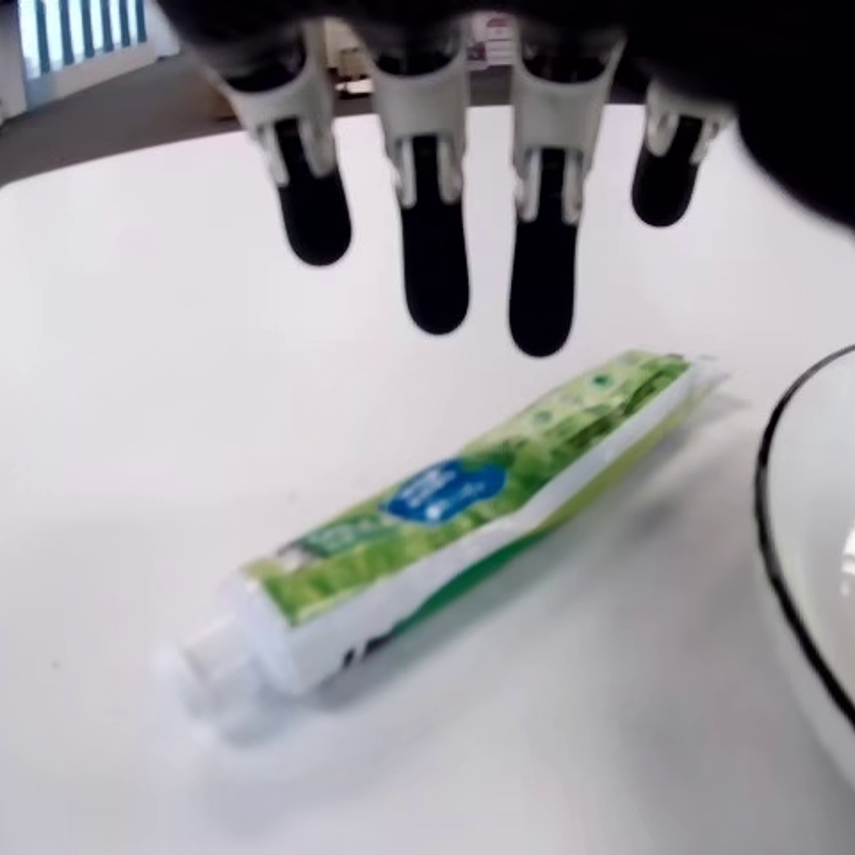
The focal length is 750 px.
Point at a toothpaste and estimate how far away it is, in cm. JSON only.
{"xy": [316, 604], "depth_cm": 13.0}
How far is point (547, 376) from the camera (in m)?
0.239
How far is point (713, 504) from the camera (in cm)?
18.4
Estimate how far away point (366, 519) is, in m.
0.149
